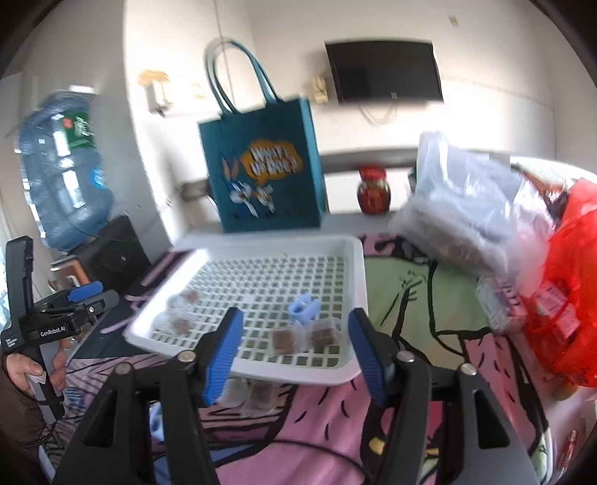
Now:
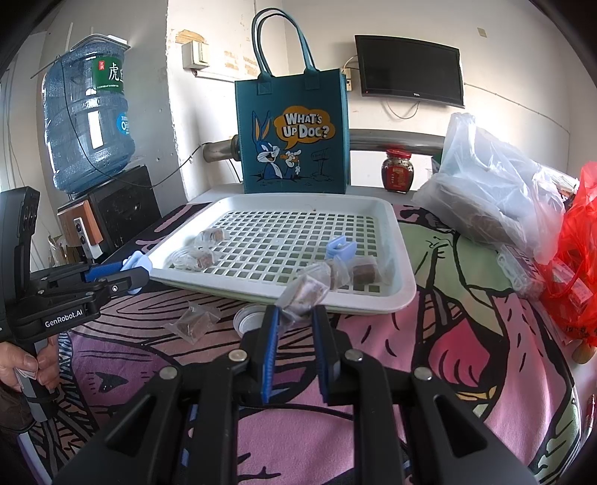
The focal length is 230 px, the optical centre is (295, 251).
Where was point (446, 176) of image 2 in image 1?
[422, 199]
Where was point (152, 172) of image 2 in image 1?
[134, 221]
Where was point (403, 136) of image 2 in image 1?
[377, 153]
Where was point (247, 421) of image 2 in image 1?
[223, 469]
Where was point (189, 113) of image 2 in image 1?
[161, 157]
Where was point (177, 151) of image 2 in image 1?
[154, 198]
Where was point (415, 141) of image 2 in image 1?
[390, 156]
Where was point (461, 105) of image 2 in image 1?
[440, 99]
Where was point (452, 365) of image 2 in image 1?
hidden
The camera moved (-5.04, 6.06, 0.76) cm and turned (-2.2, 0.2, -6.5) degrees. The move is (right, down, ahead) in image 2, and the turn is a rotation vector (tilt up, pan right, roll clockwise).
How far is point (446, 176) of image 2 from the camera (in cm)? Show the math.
In image 1: (422, 199)
Lens distortion: too large to triangulate
Depth by eye ≈ 34.9 cm
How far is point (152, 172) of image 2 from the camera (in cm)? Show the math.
In image 1: (134, 221)
Lens distortion: too large to triangulate
Depth by eye ≈ 55.1 cm
